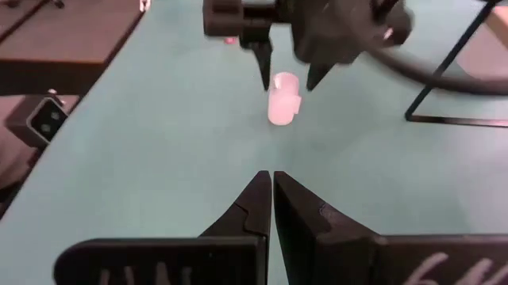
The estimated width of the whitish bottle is 3.7cm.
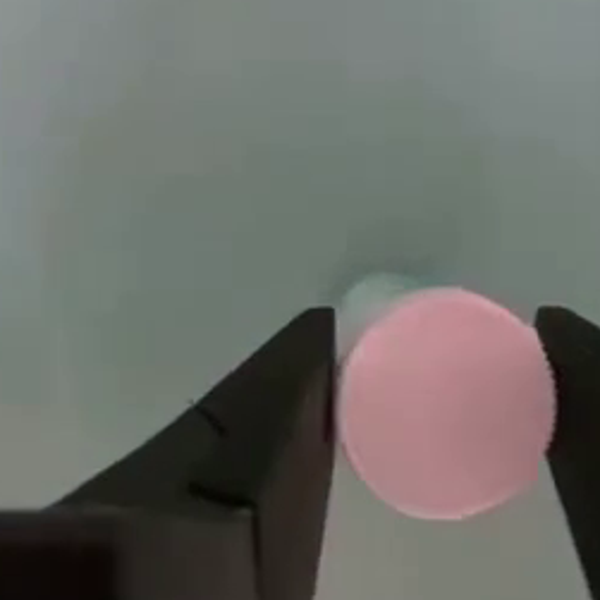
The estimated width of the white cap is 2.5cm.
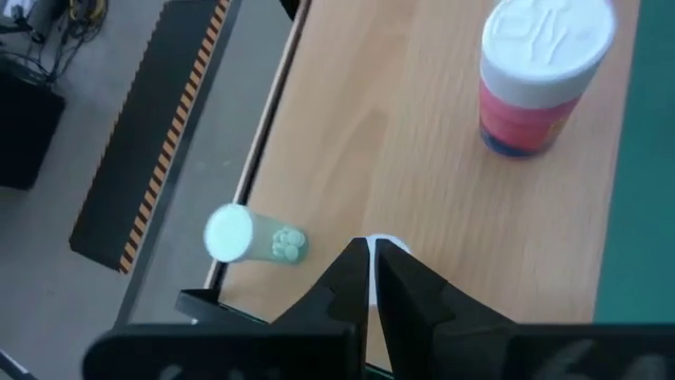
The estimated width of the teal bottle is 2.3cm.
